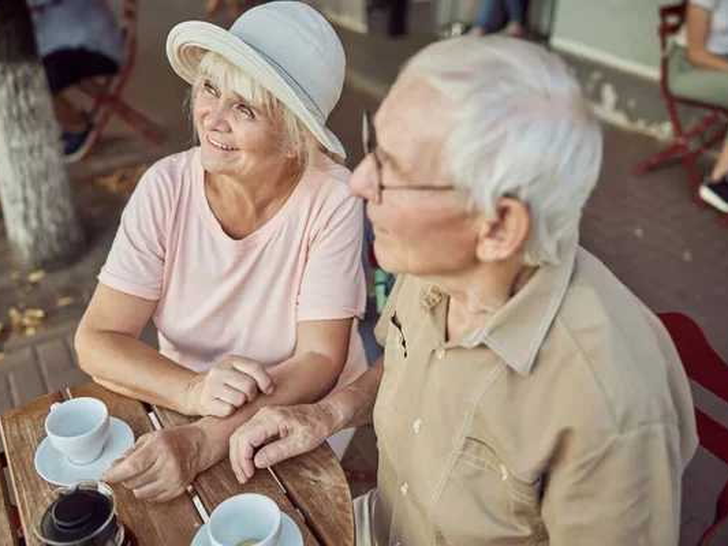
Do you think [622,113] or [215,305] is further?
[622,113]

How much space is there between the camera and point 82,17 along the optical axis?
5269mm

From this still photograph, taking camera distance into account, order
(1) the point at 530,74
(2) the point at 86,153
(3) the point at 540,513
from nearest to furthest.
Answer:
(1) the point at 530,74 → (3) the point at 540,513 → (2) the point at 86,153

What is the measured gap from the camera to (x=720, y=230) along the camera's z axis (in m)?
4.71

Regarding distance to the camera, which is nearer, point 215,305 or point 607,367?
point 607,367

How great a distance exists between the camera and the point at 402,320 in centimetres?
167

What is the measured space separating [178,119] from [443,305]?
5.84m

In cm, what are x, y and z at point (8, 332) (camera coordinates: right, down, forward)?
(-210, 35, 391)

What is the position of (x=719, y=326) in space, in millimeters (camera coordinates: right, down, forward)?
(1985, 302, 3796)

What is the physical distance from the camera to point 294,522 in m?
1.46

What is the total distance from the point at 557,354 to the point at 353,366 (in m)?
1.06

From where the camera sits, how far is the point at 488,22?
7.28 metres

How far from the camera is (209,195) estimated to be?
2.05 m

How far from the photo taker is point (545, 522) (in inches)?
52.0

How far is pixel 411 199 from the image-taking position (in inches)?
48.2

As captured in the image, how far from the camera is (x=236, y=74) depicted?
6.02ft

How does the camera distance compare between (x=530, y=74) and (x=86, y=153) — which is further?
(x=86, y=153)

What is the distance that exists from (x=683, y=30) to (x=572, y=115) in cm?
475

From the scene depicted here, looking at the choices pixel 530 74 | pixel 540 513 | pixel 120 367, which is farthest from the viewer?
pixel 120 367

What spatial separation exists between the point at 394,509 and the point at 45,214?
3.55 meters

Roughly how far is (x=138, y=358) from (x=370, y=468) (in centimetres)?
149

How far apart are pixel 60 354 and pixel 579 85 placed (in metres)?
3.33

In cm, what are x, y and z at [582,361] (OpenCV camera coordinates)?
(39, 16, 120)
